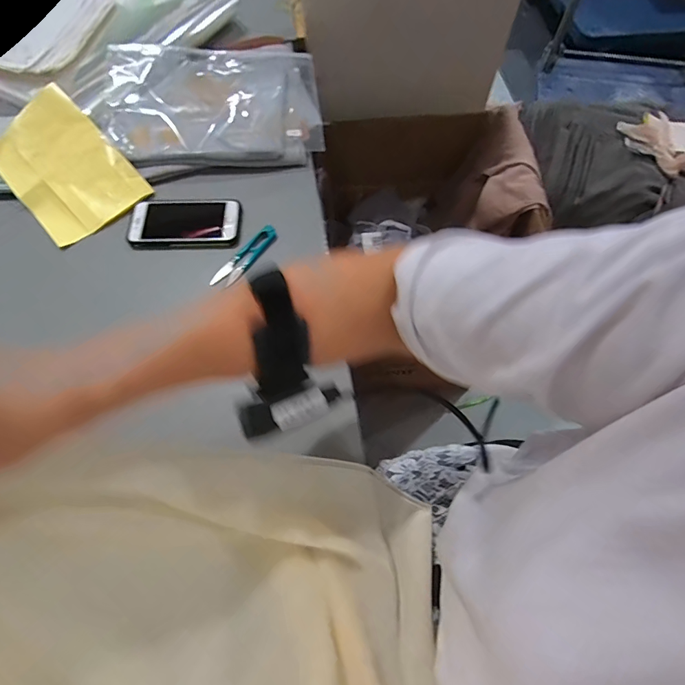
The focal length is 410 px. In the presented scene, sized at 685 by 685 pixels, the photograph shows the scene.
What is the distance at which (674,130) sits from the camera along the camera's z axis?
40.75 inches

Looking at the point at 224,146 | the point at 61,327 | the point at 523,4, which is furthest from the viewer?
the point at 523,4

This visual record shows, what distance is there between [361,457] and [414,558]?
10.6 centimetres

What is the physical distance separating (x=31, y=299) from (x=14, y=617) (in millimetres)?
375

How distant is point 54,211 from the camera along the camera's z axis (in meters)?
0.532

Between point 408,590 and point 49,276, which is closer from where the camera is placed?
point 408,590

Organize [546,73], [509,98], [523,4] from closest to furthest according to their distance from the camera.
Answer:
[546,73], [509,98], [523,4]

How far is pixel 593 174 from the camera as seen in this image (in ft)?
3.373

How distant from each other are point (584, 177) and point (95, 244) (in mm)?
1088

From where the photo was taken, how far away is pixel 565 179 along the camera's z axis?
1.039 m

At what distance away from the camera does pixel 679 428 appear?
14.9 cm

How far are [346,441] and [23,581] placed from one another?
271 mm

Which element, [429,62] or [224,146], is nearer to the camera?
[224,146]

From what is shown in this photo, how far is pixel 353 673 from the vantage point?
13.22 inches

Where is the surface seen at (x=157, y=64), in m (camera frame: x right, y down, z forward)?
(-0.259, -0.390, 0.579)

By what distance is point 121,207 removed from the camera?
53.8 centimetres

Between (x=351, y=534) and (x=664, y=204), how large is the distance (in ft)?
3.627

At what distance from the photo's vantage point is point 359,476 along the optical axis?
404mm

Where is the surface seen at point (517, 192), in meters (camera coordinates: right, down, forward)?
(0.299, -0.256, 0.705)

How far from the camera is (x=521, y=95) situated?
62.92 inches

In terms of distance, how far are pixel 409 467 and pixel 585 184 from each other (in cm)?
91.5

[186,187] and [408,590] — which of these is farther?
[186,187]

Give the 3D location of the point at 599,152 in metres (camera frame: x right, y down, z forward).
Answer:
(0.643, -0.476, 1.031)
